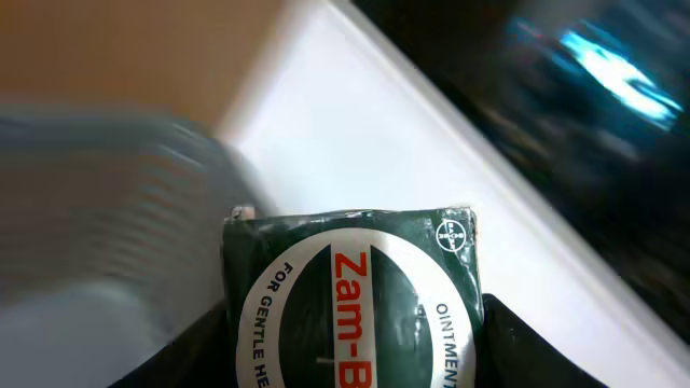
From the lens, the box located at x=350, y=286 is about 7 centimeters away.
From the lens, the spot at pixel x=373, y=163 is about 57 centimeters away.
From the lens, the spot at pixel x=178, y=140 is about 32 centimeters away.
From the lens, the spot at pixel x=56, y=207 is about 29 centimeters away.
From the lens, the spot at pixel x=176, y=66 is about 48 centimeters away.
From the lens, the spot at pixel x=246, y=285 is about 7 centimeters away.
